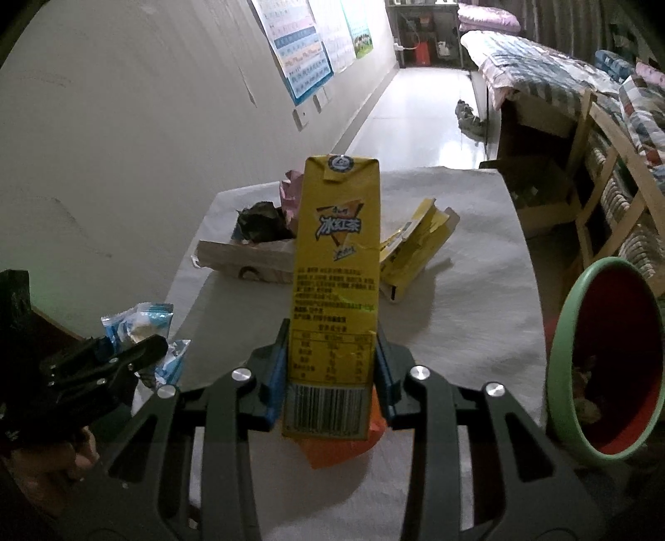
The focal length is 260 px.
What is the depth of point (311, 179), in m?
0.113
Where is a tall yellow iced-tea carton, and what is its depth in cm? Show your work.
Location: (336, 291)
Edge pixels: (292, 295), (378, 300)
Size in pixels = √((378 − 292)² + (300 − 295)²) = 86 px
True size ≈ 3.4 cm
Distance = focal length × true size / size in pixels = 260 × 3.4 / 86 = 10.3 cm
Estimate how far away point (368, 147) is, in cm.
123.1
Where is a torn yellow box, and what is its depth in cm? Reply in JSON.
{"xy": [415, 254], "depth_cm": 26.0}
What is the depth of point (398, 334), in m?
0.247
